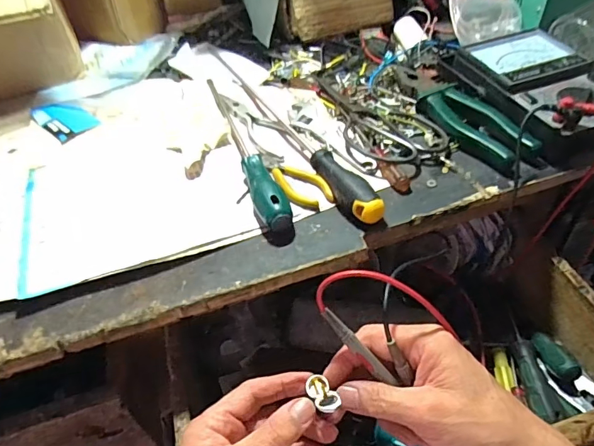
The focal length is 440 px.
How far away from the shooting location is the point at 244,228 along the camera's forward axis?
0.391 m

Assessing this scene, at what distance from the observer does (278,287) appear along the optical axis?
1.175 feet

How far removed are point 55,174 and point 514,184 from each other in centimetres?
45.6

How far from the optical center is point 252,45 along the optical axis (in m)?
0.637

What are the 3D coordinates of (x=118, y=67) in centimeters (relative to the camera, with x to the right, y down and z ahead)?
(-25.0, -21.7, 62.0)

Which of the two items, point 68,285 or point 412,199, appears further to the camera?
point 412,199

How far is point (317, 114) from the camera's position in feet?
1.644

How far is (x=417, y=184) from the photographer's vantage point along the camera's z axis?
1.377ft

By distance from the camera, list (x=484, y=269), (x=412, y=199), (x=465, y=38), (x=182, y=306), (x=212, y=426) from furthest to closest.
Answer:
(x=465, y=38) → (x=484, y=269) → (x=412, y=199) → (x=182, y=306) → (x=212, y=426)

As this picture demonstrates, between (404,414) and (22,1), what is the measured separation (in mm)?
573

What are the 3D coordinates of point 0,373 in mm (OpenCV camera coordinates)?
(-214, 108, 319)

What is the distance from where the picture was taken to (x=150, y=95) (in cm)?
55.9

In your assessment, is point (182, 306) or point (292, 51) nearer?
point (182, 306)

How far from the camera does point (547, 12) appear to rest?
1.728 feet

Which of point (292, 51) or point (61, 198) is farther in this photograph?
point (292, 51)

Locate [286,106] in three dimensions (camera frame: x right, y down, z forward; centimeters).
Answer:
(-1.2, -13.6, 51.9)

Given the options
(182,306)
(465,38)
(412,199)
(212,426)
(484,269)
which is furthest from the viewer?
(465,38)

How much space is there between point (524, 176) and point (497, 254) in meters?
0.113

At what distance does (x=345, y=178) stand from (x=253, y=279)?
12.3 centimetres

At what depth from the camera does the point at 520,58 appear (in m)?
0.469

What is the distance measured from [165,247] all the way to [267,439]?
0.575 ft

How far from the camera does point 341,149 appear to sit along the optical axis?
45.4 cm

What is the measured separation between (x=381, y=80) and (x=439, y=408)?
39.7 centimetres
